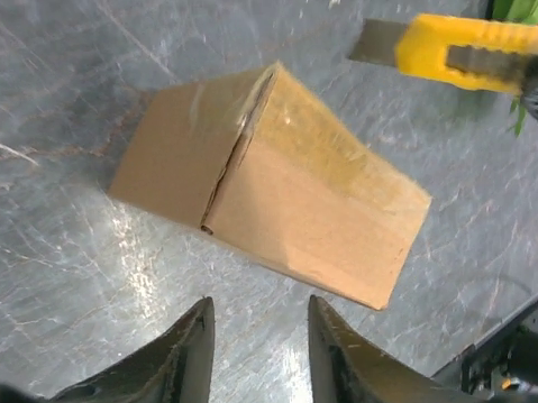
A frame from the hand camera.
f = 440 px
### Horizontally in the image, which side of the gripper is the yellow utility knife @ [463, 52] on?
right

### Does the box @ [238, 156] fall inside a 0.07 m radius around the gripper's fingertips? Reply YES or NO.
YES

### In this photo, would you say the box @ [238, 156] is down or up from the yellow utility knife @ [463, 52]?
down

